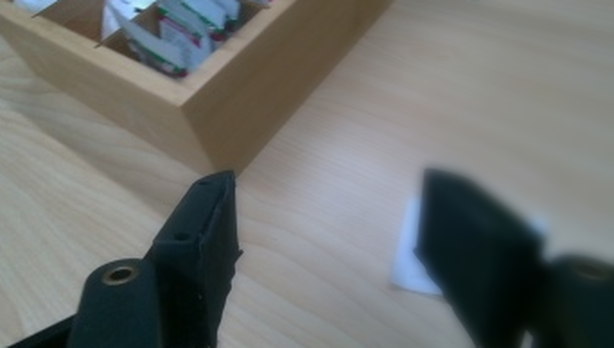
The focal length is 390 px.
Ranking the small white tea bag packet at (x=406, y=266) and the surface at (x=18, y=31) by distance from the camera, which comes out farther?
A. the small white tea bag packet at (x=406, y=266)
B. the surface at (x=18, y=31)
B
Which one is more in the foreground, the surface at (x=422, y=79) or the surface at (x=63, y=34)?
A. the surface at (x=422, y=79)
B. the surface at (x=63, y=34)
B
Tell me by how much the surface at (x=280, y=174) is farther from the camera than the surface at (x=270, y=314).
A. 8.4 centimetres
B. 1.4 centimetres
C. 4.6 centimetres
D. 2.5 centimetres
C
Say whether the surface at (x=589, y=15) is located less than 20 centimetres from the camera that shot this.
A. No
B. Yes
A
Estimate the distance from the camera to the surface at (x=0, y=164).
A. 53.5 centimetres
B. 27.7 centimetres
B
